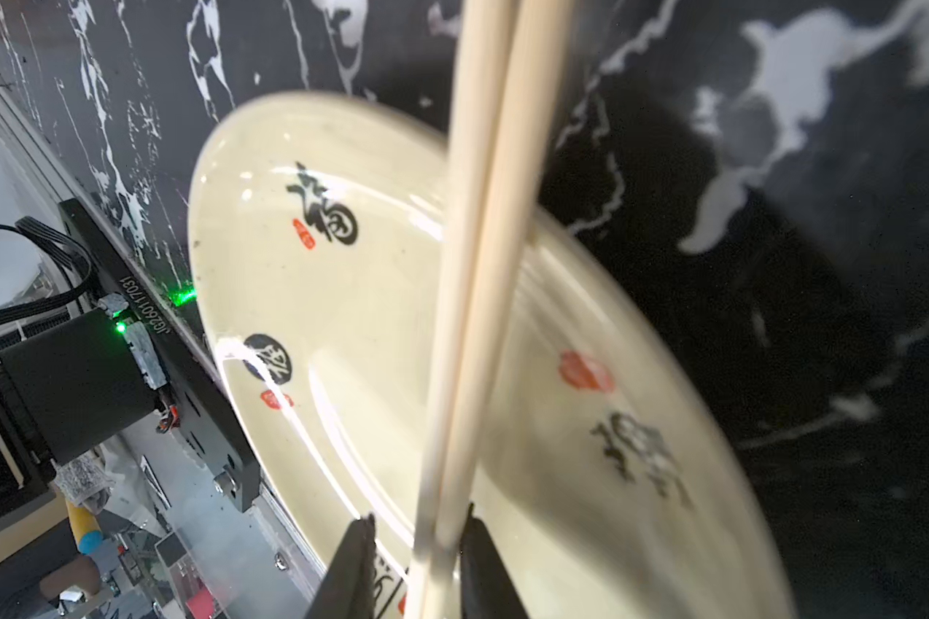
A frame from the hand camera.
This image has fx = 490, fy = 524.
Give me the in-plane correction for aiming the gripper at the small plate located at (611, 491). Roughly is fine. 3 cm right and 2 cm up
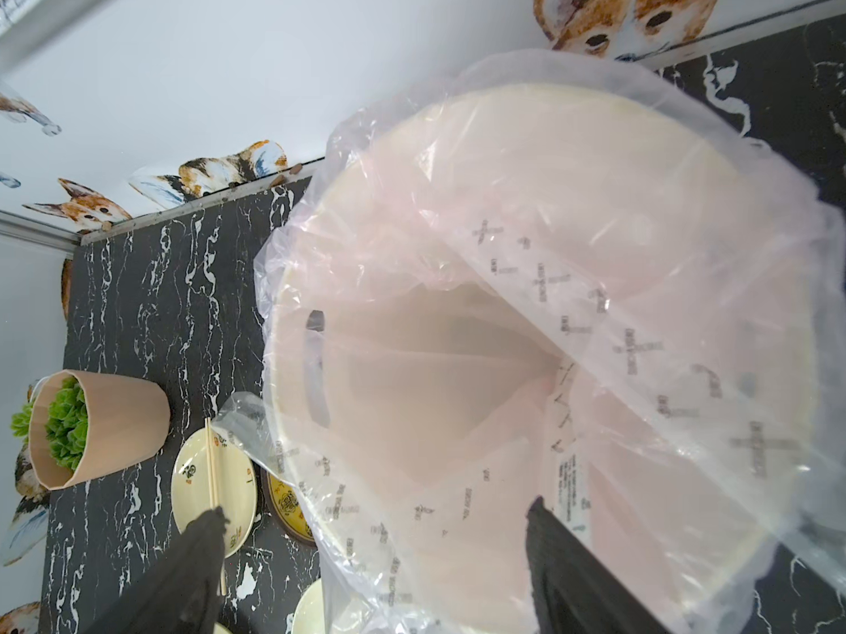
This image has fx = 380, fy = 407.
Give me the in-plane correction for aiming the gripper at the packaging. Roughly is fine. 7 cm right and 2 cm up
